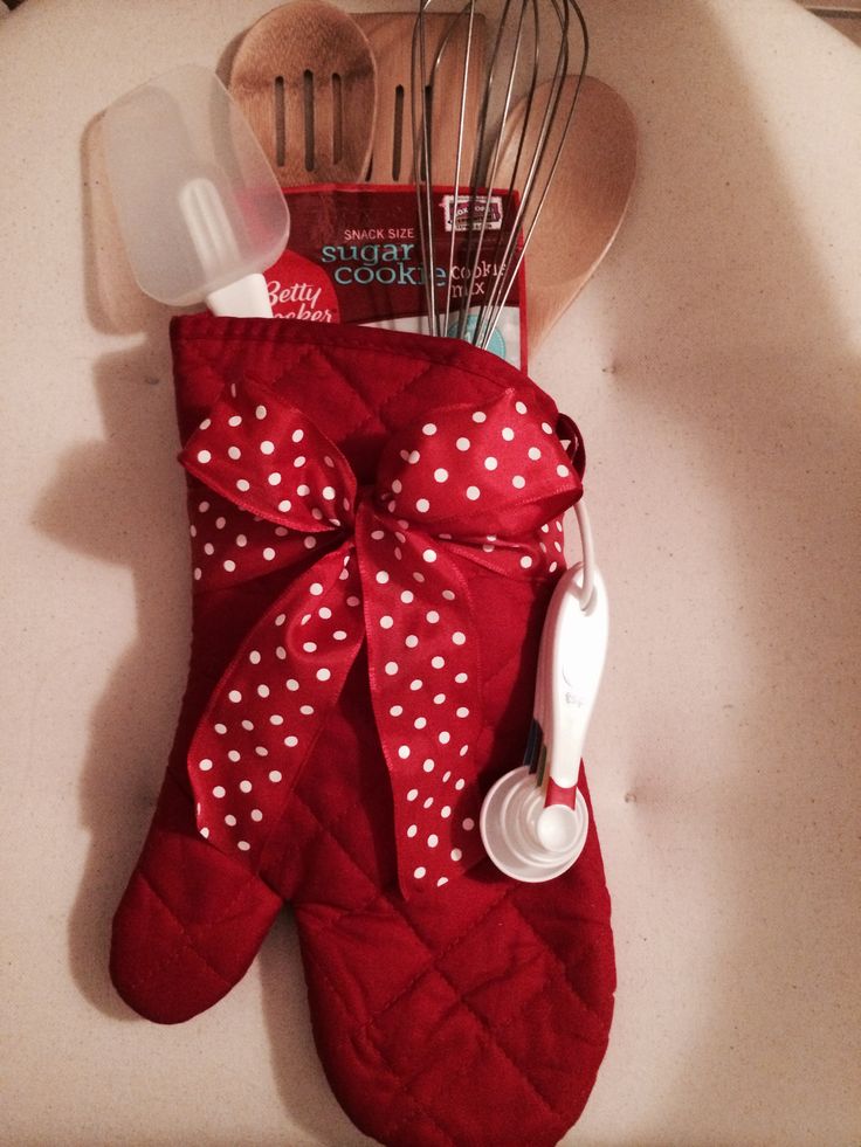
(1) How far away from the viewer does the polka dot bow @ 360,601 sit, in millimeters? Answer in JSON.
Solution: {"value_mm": 455}
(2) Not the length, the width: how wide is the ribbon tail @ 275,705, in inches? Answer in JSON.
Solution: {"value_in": 1.7}
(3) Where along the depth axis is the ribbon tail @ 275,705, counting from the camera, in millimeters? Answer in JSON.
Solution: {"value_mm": 453}
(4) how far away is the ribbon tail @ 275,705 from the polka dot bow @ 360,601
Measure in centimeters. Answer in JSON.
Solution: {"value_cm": 5.1}
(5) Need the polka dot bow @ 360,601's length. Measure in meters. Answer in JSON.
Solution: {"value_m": 0.174}
